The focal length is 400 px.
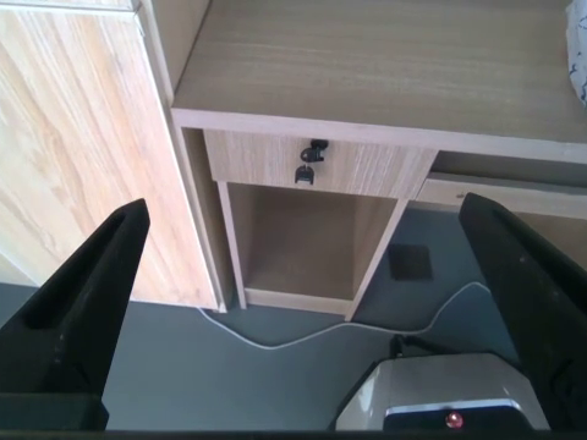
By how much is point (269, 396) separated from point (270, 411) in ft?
0.108

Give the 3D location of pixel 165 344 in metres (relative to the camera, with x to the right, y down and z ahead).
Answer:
(-0.332, 0.323, 1.016)

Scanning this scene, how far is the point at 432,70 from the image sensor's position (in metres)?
0.526

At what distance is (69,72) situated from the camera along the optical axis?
0.431m

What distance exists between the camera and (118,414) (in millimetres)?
922

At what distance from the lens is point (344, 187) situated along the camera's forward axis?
582 mm

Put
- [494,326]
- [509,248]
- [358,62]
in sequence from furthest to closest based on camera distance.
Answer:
1. [494,326]
2. [358,62]
3. [509,248]

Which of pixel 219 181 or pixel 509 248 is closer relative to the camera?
pixel 509 248

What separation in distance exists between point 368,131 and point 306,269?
0.582 metres

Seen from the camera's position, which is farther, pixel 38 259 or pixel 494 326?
pixel 494 326

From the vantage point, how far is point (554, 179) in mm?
578

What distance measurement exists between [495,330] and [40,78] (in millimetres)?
1130

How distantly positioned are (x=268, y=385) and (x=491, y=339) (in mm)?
584

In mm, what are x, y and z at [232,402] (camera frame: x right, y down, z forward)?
(-147, 440, 949)

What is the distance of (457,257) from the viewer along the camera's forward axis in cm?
119.2

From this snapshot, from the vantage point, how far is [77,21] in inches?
15.02

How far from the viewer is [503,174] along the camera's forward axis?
1.894 ft

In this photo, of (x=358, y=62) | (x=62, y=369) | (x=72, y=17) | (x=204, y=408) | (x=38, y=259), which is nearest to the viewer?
(x=62, y=369)

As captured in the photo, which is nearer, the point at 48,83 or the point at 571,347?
the point at 571,347

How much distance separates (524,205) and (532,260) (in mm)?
551

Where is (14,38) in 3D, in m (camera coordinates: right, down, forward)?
(-0.291, -0.189, 0.400)

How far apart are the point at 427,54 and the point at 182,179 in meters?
0.371

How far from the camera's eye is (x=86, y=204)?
643mm
